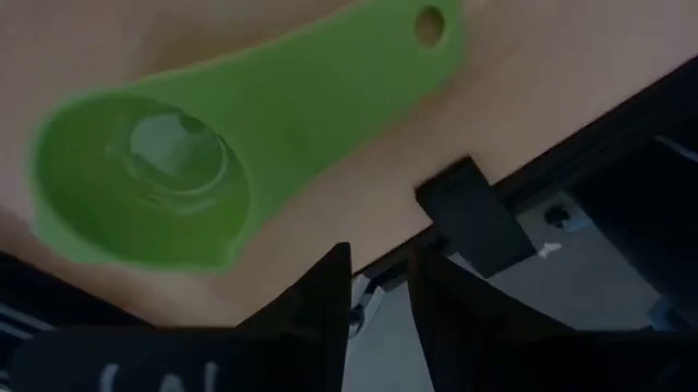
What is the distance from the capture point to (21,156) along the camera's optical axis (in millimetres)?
134

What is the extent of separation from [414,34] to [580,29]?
53mm

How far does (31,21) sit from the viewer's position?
4.21 inches

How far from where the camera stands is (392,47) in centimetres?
10.6

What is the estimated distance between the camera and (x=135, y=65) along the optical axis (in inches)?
4.53

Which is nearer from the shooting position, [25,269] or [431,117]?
[431,117]

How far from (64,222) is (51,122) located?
31 mm

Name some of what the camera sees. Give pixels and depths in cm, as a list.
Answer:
- green measuring cup (196, 163): 12.9 cm

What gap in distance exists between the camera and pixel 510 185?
0.467 ft

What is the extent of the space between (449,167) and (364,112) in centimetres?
4.7

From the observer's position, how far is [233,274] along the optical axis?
0.174 m

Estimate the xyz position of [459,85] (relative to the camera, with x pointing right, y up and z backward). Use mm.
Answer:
(37, 39, -121)

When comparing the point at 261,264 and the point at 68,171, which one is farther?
the point at 261,264

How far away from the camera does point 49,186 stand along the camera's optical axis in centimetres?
10.4

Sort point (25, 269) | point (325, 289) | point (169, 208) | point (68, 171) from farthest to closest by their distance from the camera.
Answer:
point (25, 269) → point (169, 208) → point (68, 171) → point (325, 289)

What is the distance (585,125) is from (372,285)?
0.111m

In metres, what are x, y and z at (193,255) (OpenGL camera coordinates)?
(-0.057, -0.020, -0.126)

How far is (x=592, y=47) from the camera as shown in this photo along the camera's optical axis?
0.373ft
